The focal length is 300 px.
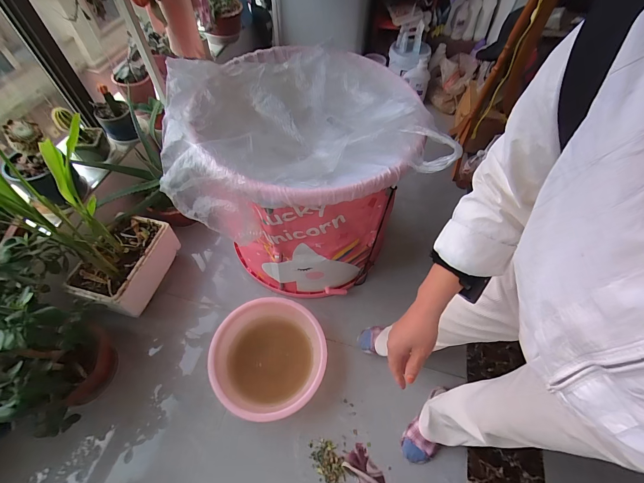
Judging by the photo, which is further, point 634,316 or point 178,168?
point 178,168

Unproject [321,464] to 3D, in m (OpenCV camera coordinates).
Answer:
(-0.002, 0.678, 0.918)

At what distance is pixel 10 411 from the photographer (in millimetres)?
620

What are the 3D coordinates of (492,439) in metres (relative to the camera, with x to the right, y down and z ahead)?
(0.380, 0.441, 0.674)

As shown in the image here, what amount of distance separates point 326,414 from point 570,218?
1.00m

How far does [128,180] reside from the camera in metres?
1.18

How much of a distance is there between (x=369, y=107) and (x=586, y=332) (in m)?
0.86

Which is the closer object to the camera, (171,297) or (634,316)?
(634,316)

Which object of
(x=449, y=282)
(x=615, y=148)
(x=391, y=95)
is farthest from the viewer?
(x=391, y=95)

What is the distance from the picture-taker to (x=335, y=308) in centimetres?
120.4

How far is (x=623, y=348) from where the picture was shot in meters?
0.17

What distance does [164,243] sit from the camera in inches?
46.08

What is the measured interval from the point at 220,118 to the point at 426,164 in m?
0.56

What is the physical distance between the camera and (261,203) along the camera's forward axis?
0.72 m

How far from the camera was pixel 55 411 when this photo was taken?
2.409ft

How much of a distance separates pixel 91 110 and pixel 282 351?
3.640ft

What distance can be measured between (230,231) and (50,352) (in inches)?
24.25

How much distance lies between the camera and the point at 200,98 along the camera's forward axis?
83.0 cm

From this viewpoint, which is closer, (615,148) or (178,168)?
(615,148)

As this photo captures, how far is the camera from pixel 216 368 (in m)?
0.96

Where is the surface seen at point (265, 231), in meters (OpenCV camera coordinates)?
(-0.164, -0.028, 0.878)

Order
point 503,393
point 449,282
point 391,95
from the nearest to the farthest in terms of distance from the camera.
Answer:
point 449,282 → point 503,393 → point 391,95

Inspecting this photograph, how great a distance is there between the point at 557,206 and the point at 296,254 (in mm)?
803
